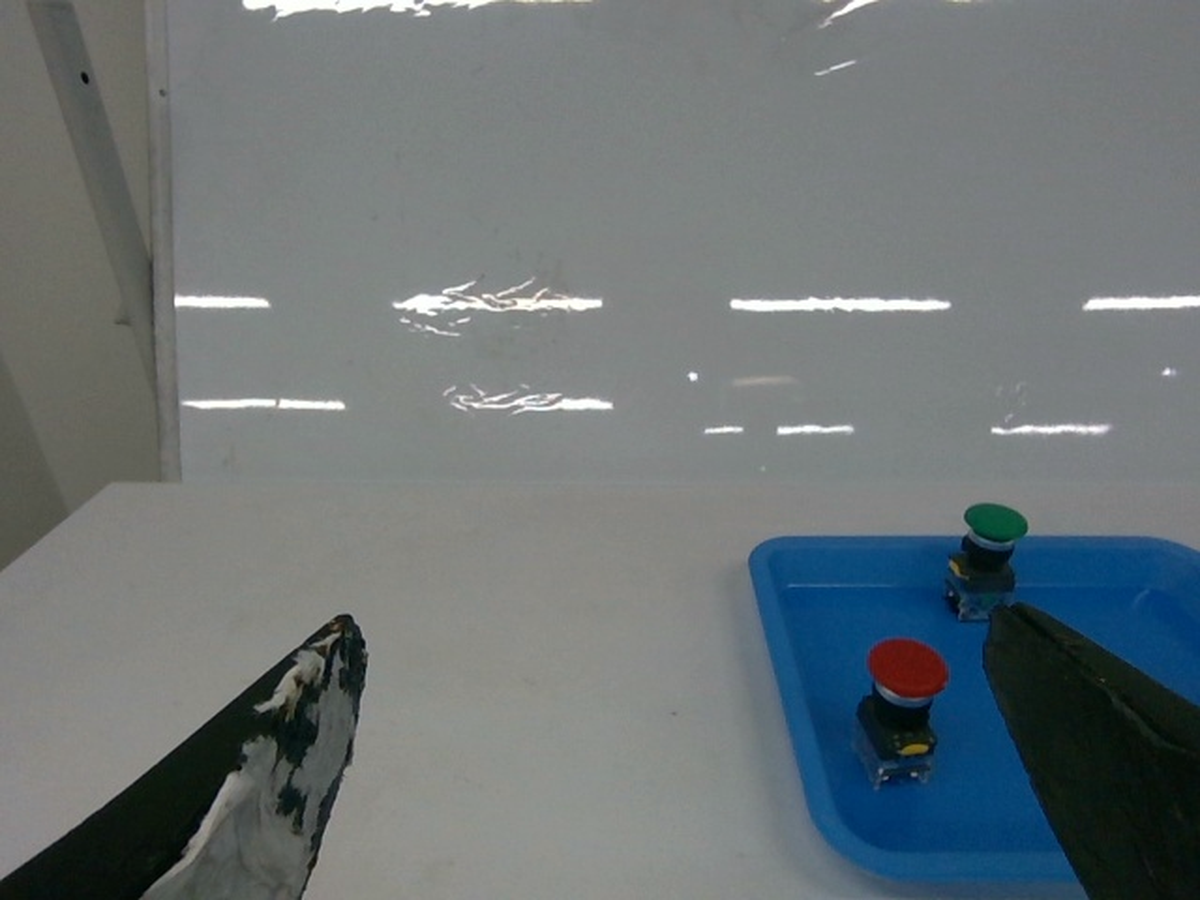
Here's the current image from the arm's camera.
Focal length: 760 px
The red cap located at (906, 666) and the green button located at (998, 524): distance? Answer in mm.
The segment joining the red cap located at (906, 666) and the green button located at (998, 524) has a length of 163 mm.
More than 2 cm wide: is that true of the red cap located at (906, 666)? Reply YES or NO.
YES
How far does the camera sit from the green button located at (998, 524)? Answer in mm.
From the lens, the green button located at (998, 524) is about 482 mm away.
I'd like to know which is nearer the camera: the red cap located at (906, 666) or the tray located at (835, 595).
Of the tray located at (835, 595) and the red cap located at (906, 666), the one nearer the lens is the red cap.
